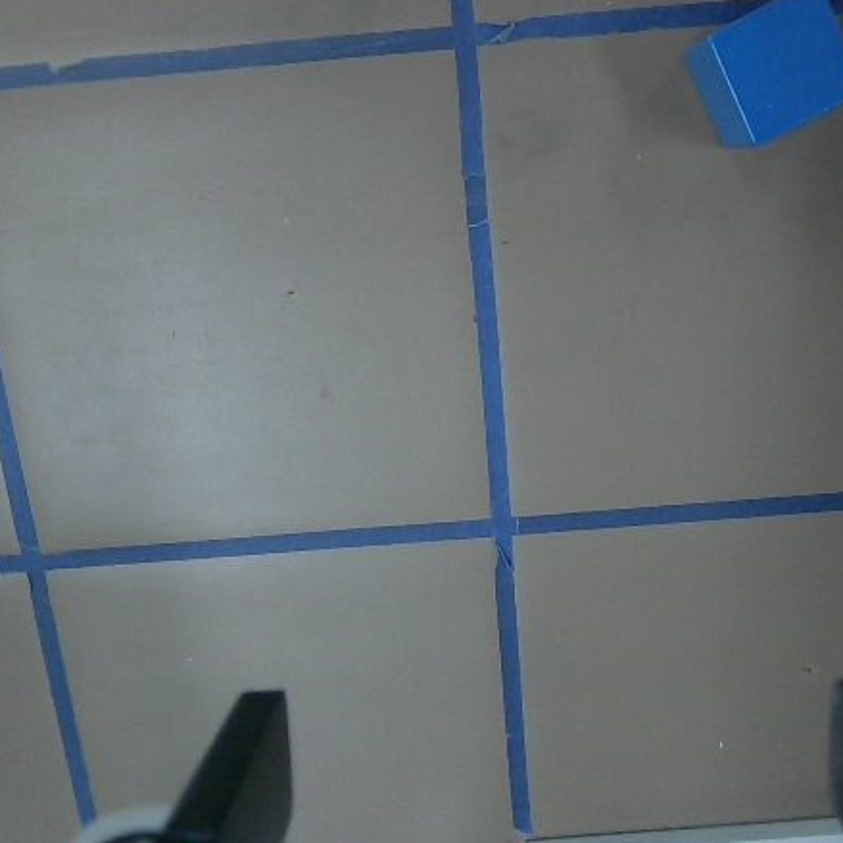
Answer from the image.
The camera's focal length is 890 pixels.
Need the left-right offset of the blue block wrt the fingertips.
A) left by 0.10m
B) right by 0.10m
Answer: B
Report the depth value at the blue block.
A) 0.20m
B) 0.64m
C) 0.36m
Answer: C
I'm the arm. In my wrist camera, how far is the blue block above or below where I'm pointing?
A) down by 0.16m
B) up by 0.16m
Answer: B
